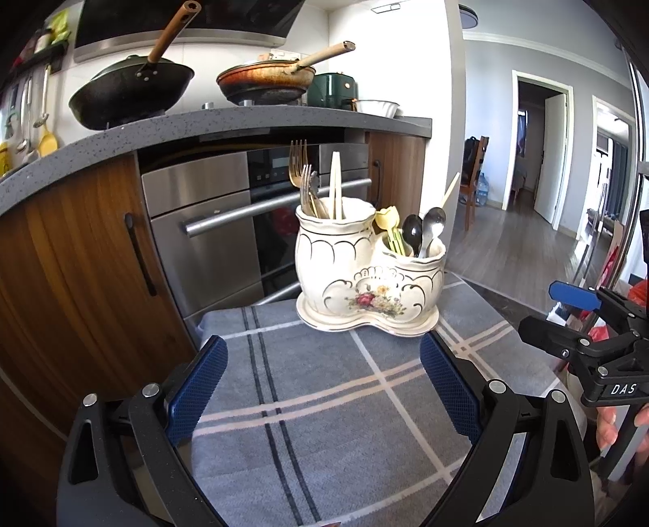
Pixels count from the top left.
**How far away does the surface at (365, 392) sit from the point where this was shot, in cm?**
23.2 cm

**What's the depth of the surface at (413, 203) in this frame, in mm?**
995 mm

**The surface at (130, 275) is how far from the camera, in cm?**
32.2 cm

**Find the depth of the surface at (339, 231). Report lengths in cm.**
23.2 cm

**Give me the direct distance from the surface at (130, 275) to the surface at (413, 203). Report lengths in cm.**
101.4 cm

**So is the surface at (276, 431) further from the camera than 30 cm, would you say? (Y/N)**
N

